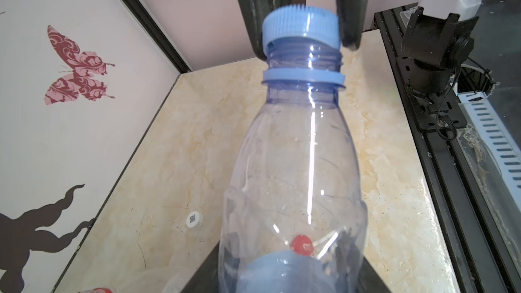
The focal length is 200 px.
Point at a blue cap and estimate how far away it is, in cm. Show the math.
Pixel: (295, 20)
Endpoints: (262, 32), (338, 25)
Apparent size = √((338 - 262)² + (32 - 25)²) = 76 px
Actual size ≈ 2.7 cm
Distance = focal length × actual size / apparent size = 200 × 2.7 / 76 = 7.1 cm
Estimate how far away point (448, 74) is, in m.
0.343
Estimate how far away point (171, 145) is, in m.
0.550
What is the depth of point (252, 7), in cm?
7.5
